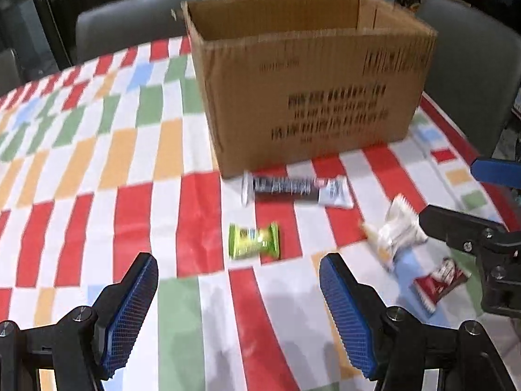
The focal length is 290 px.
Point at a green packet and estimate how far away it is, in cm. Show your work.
Pixel: (255, 240)
Opposite edges: (228, 241), (280, 240)
Span in the image = √((280 - 228)² + (241 - 240)²) = 52 px
Real span ≈ 4.4 cm
Distance from the camera = focal length · real span / span in the image = 290 · 4.4 / 52 = 24.5 cm
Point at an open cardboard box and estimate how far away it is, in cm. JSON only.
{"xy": [312, 86], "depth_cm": 22.4}
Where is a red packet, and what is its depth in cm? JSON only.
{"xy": [440, 282], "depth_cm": 18.2}
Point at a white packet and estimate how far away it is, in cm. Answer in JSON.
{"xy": [396, 230], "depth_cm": 21.3}
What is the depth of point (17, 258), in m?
0.250
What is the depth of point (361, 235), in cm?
24.1
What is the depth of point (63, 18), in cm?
250.2
